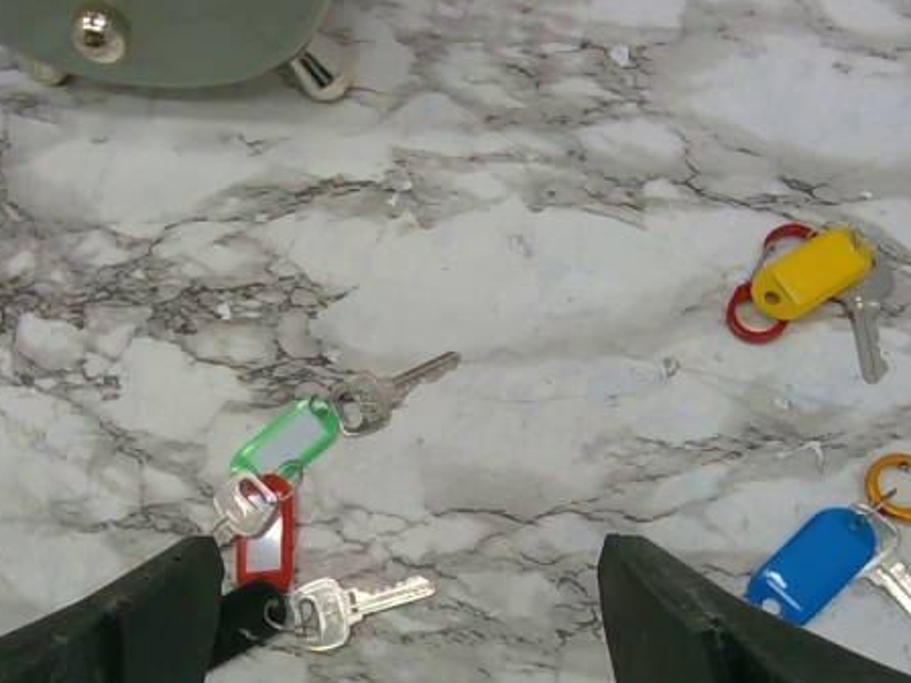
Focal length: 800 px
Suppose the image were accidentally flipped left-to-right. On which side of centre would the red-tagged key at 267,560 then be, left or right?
right

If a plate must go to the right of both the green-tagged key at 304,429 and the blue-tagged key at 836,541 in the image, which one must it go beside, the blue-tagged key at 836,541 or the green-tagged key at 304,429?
the blue-tagged key

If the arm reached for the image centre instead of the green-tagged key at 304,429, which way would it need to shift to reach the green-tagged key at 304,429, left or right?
left

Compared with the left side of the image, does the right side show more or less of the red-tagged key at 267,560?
less

